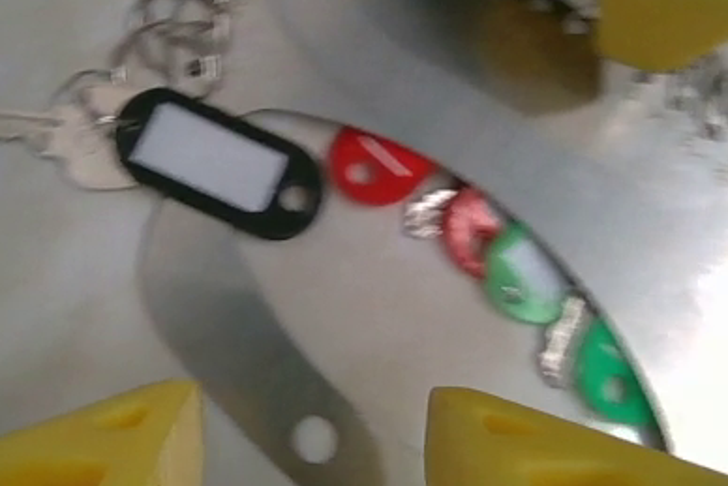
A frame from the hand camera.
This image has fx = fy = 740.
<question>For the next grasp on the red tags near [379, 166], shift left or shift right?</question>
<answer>Confirmed: right.</answer>
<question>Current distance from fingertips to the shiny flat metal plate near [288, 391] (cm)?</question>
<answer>I'd put it at 5.6 cm.</answer>
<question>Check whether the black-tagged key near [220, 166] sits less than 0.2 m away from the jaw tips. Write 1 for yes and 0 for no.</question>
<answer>1</answer>
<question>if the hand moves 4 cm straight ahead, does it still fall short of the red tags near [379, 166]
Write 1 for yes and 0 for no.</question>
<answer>1</answer>
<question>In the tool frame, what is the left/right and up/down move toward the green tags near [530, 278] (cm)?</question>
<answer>To line the gripper up with the green tags near [530, 278] in its own frame, it should move 4.7 cm to the right and 2.4 cm down.</answer>
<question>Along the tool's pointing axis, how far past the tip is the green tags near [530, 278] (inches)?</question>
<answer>Approx. 2.5 in.</answer>
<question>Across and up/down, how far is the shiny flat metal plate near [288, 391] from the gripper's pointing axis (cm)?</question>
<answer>In the gripper's own frame, pointing the fingers straight at the shiny flat metal plate near [288, 391] calls for a shift of 0.6 cm to the left and 3.6 cm down.</answer>
